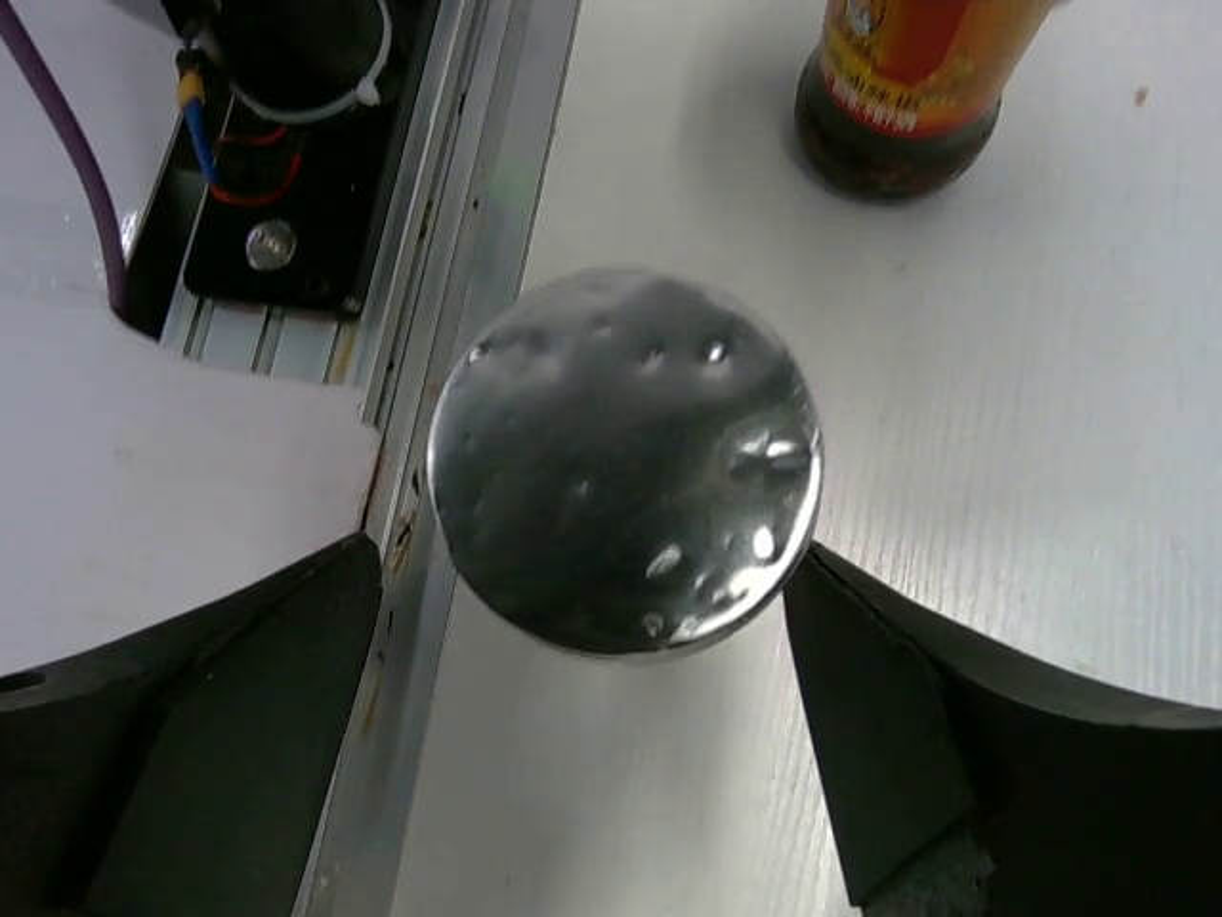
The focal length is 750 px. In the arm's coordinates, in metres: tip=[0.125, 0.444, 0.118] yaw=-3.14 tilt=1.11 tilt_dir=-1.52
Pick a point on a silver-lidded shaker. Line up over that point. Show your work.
Silver-lidded shaker: pixel (629, 461)
Spot straight below the gripper: (579, 553)
Offset right in the image ~ 0.014 m
Offset up in the image ~ 0.005 m
Image right, in the arm's axes = (cos(yaw), sin(yaw)) = (cos(-3.14), sin(-3.14)) = (-1.000, -0.002)
Image up, in the arm's axes = (-sin(yaw), cos(yaw)) = (0.002, -1.000)
Move = offset right * image right + offset up * image up = 0.014 * (-1.000, -0.002) + 0.005 * (0.002, -1.000) = (-0.014, -0.005) m
Target = tip + move = (0.125, 0.444) + (-0.014, -0.005) = (0.111, 0.439) m
Distance to move = sqrt((-0.014)**2 + (-0.005)**2) = 0.015 m
Lined up already (within 0.02 m)? 0.015 < 0.02, so yes
